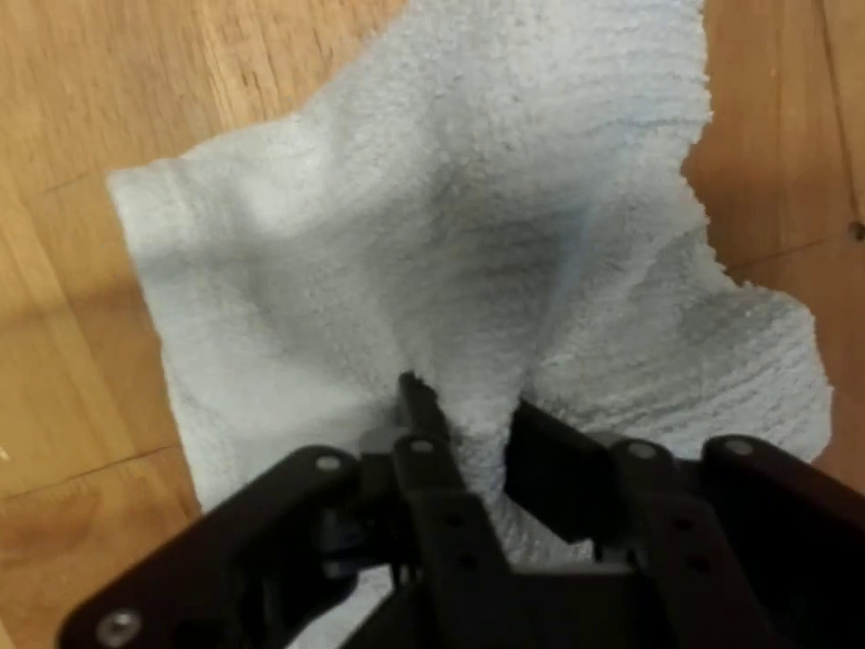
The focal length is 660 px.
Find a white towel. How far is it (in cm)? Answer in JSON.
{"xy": [298, 260], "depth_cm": 17.8}
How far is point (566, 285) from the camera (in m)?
0.167
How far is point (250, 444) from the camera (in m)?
0.183
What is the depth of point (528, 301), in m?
0.163
